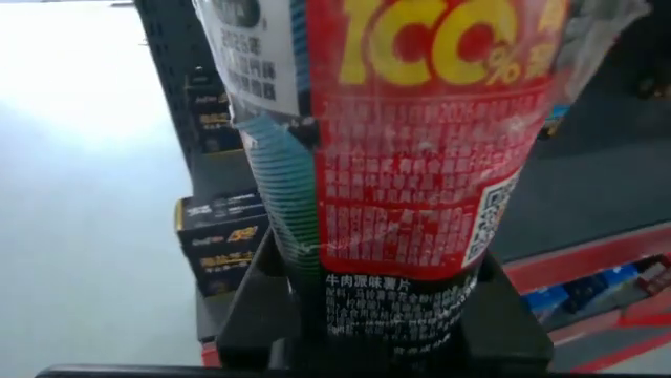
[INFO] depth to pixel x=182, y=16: 369 mm.
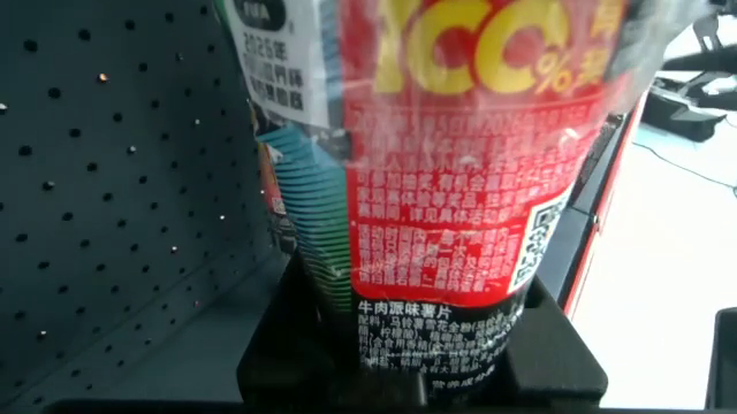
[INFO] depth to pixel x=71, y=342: 273 mm.
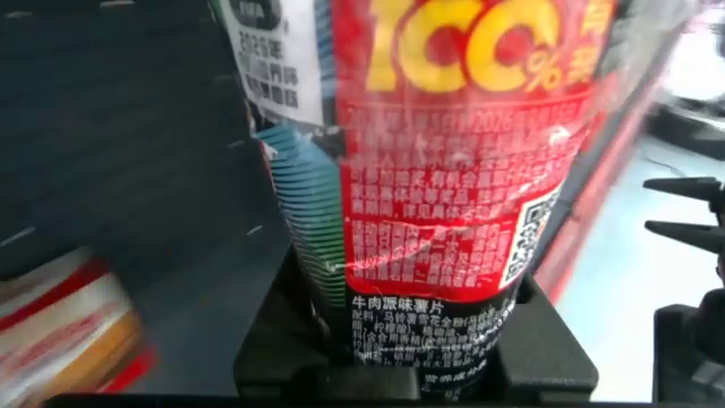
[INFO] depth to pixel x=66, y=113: 248 mm.
